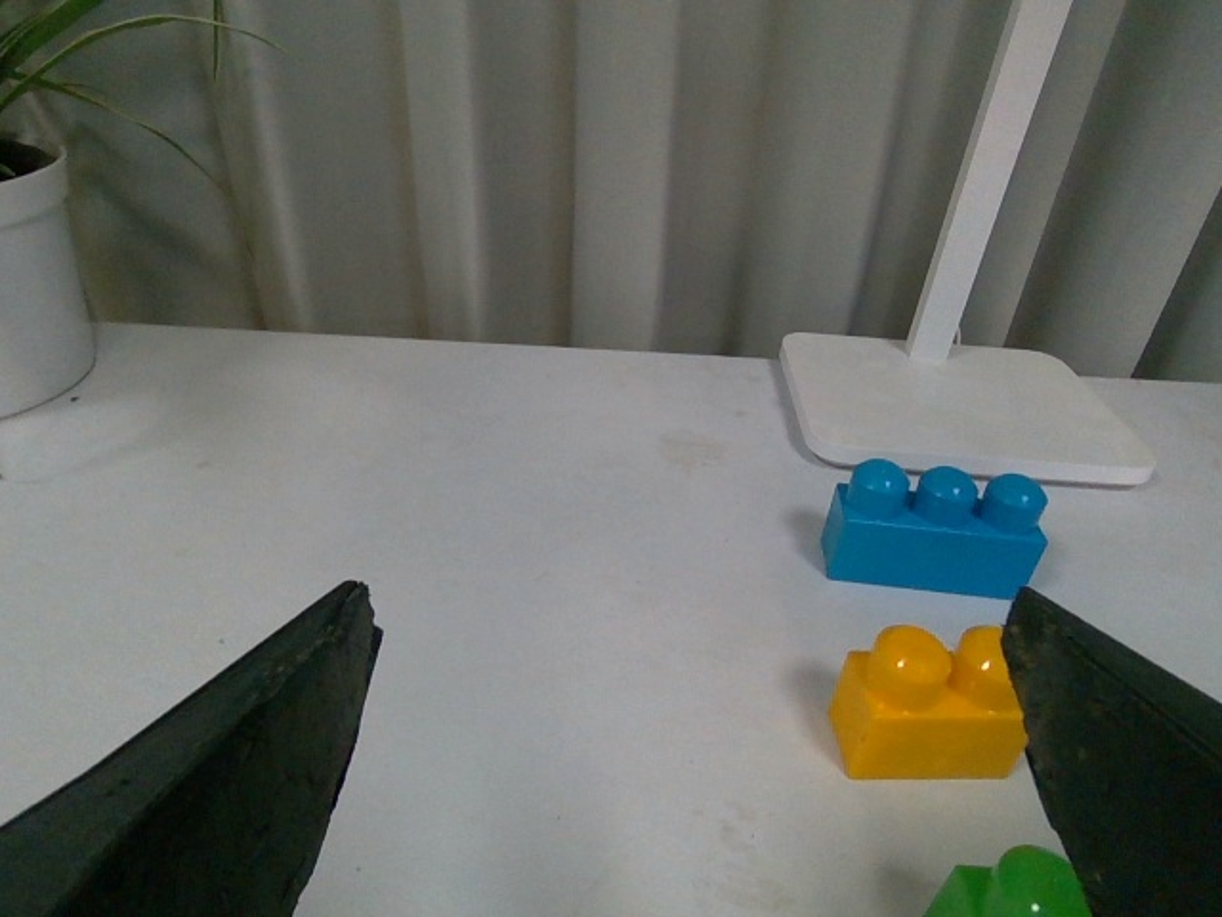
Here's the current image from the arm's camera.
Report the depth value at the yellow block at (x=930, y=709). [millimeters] ~273 mm.
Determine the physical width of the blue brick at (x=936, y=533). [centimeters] ~6.3 cm.
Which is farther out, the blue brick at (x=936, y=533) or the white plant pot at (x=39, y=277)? The white plant pot.
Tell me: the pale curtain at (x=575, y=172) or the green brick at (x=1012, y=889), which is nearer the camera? The green brick.
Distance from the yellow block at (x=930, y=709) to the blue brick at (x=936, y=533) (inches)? ~4.5 in.
